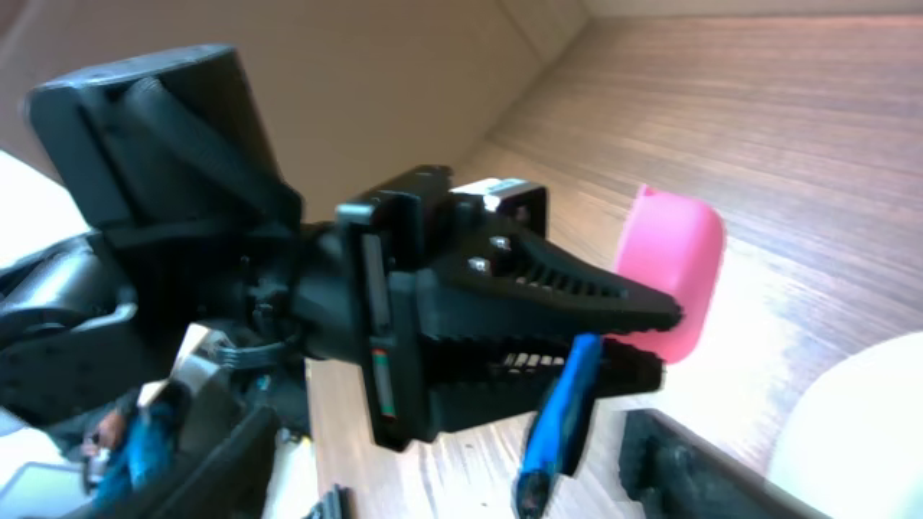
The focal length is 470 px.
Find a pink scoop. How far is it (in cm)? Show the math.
Position in the image: (671, 242)
Edges: (616, 262), (713, 290)
Apparent span = √((713 − 616)² + (290 − 262)²) = 101 px
Physical span ≈ 3.6 cm
Depth = focal length × physical span / apparent span = 470 × 3.6 / 101 = 16.8 cm
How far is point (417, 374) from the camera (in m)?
0.158
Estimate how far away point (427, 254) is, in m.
0.162
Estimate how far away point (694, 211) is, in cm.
16.9
